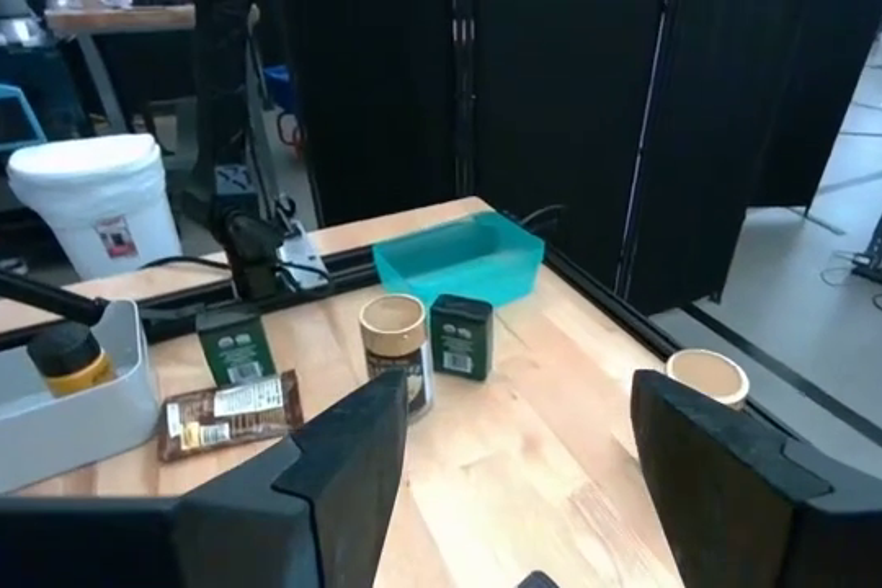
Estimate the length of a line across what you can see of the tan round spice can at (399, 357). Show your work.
Actual size ≈ 5.3 cm
Endpoints: (367, 361), (429, 354)
Size in the image = √((429 - 367)² + (361 - 354)²) = 62 px
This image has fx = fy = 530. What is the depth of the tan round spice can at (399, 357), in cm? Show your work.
Depth = focal length · actual size / size in the image = 530 · 5.3 / 62 = 45.3 cm
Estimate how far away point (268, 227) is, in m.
0.598
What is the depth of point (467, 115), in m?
1.305
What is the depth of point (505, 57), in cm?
125.9
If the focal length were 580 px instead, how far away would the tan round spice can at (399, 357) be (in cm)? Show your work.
Depth = focal length · actual size / size in the image = 580 · 5.3 / 62 = 49.6 cm
